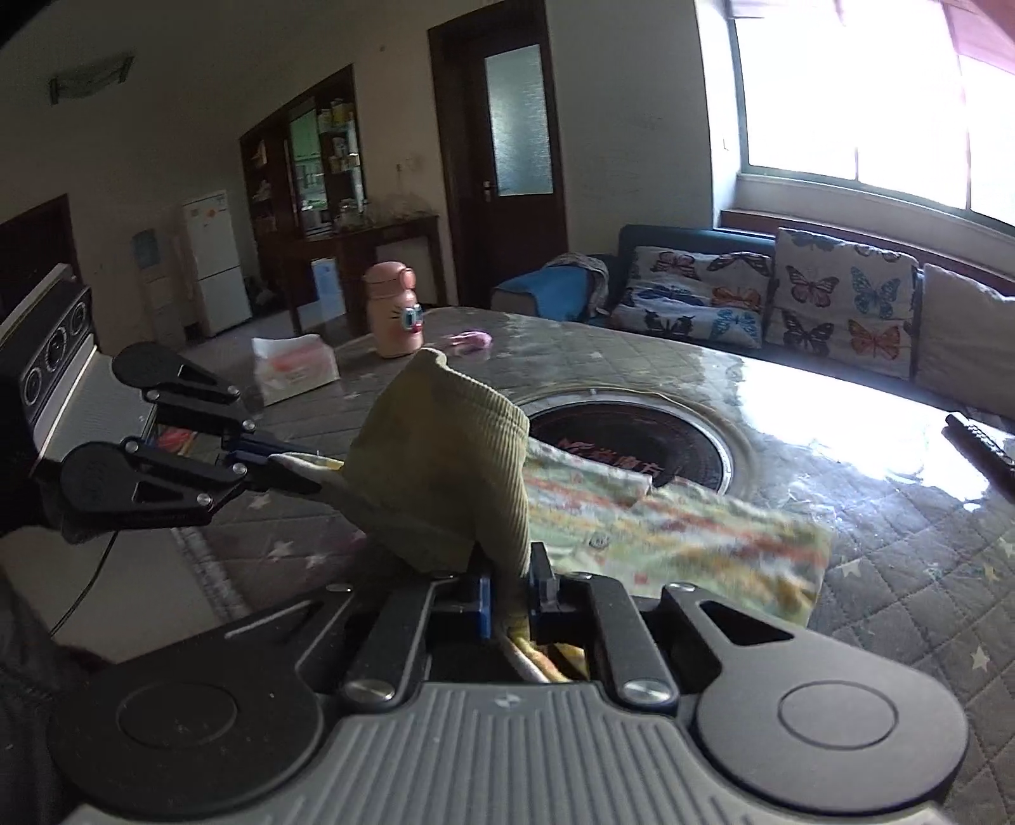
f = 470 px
Suppose you stand behind the camera facing the same way. Which shoulder, right or left, is the quilted grey cover at (819, 433) farther from?
left
With columns numbered from the left edge, is the column shift that would bring the quilted grey cover at (819, 433) to the centre positive or negative?
negative
